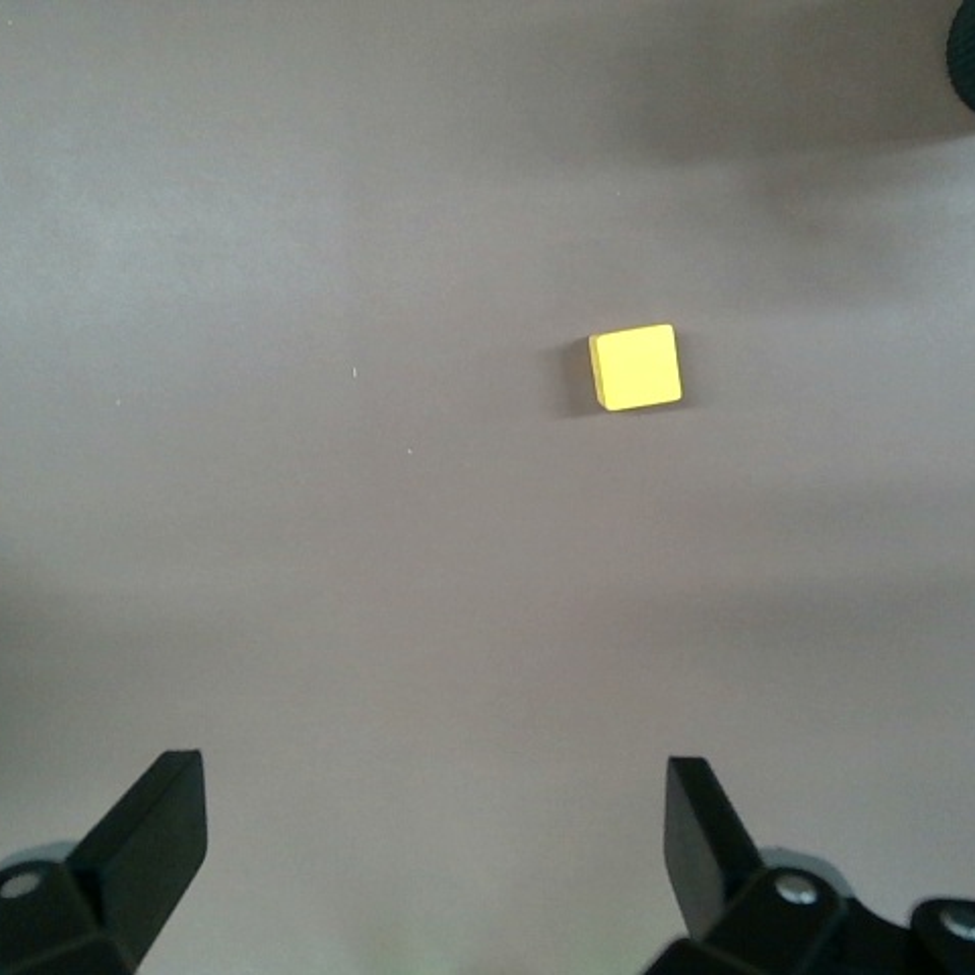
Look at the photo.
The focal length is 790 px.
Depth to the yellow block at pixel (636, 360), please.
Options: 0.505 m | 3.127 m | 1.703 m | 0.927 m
0.505 m

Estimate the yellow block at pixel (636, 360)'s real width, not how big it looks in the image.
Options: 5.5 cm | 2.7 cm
5.5 cm

